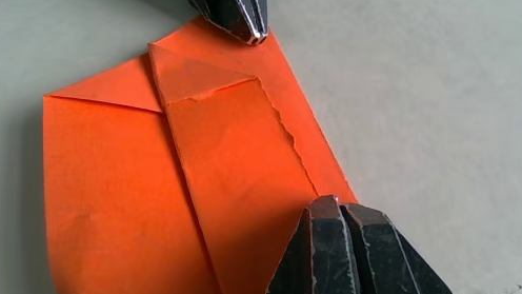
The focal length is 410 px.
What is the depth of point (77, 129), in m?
0.11
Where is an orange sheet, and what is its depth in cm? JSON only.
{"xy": [187, 156], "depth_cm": 11.0}
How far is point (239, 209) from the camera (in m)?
0.10
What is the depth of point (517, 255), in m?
0.11
